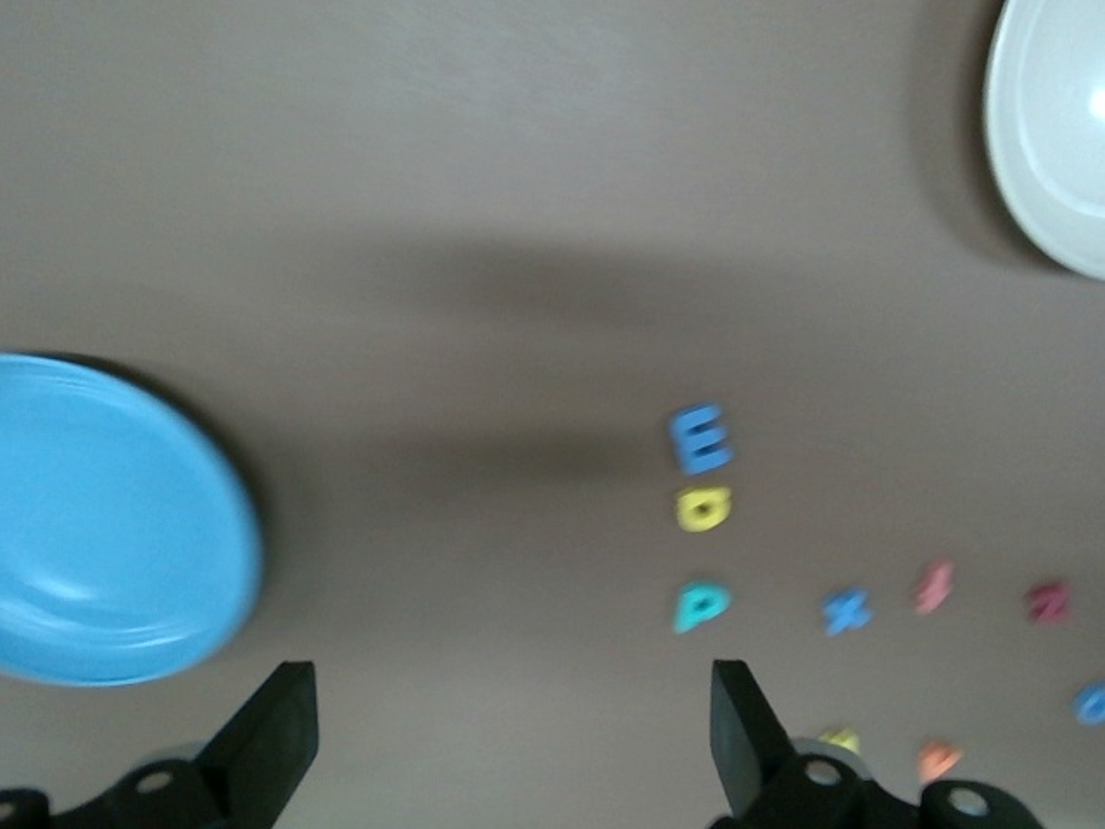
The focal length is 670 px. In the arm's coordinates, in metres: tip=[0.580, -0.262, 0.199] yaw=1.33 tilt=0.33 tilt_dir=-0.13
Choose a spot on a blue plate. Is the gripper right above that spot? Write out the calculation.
Blue plate: pixel (102, 520)
Going straight down, the gripper lands at: (520, 382)
Gap right in the picture: about -0.235 m
Gap up in the picture: about -0.069 m
Picture right, in the arm's axes = (cos(yaw), sin(yaw)) = (cos(1.33), sin(1.33)) = (0.238, 0.971)
Picture up, in the arm's axes = (-sin(yaw), cos(yaw)) = (-0.971, 0.238)
Move = gap right * picture right + gap up * picture up = -0.235 * (0.238, 0.971) + (-0.069) * (-0.971, 0.238) = (0.011, -0.245) m
New position = tip + move = (0.580, -0.262) + (0.011, -0.245) = (0.591, -0.507) m
Distance to move = sqrt(0.011^2 + (-0.245)^2) = 0.245 m
Lined up (within 0.02 m)? 0.245 >= 0.02, so no
